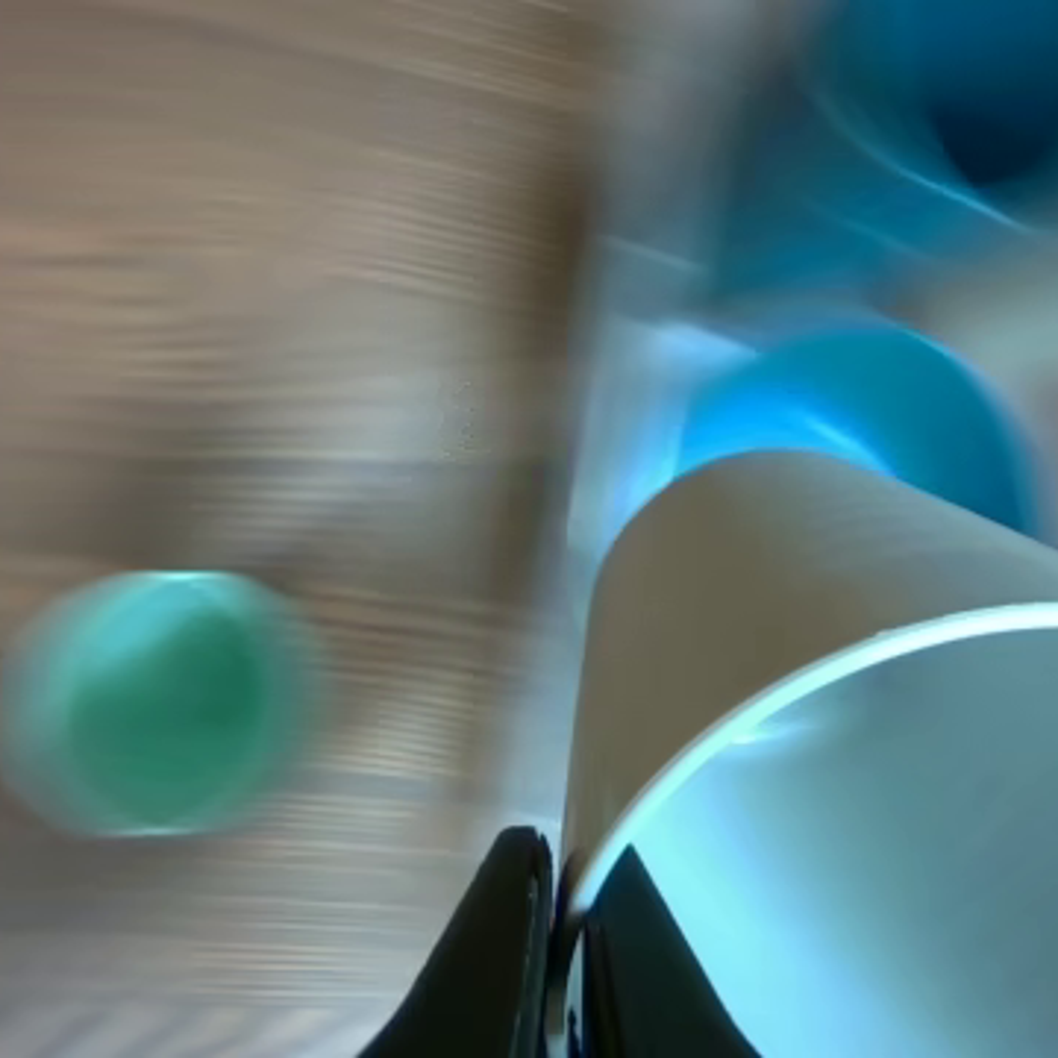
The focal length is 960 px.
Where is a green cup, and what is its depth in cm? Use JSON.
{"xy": [151, 703], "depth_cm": 30.3}
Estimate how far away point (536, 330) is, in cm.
39.5
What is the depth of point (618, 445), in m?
0.403
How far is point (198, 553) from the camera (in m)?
0.357
